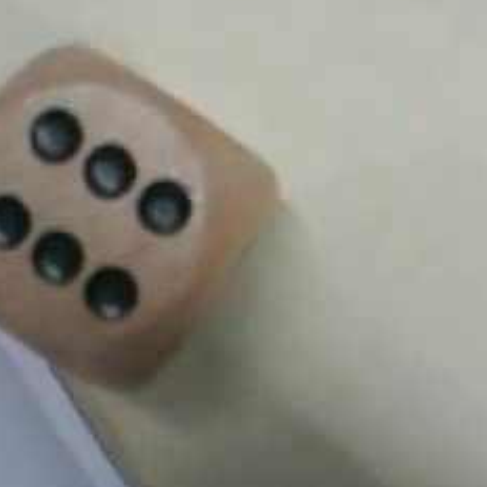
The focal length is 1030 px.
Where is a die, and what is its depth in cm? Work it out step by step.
Position in the image: (97, 210)
Endpoints: (10, 334), (169, 97)
Span in pixels = √((169 − 10)² + (334 − 97)²) = 285 px
Real span ≈ 2.9 cm
Distance = focal length × real span / span in pixels = 1030 × 2.9 / 285 = 10.5 cm
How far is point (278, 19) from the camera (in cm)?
12.7
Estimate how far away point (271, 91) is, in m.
0.128
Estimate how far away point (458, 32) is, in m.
0.124
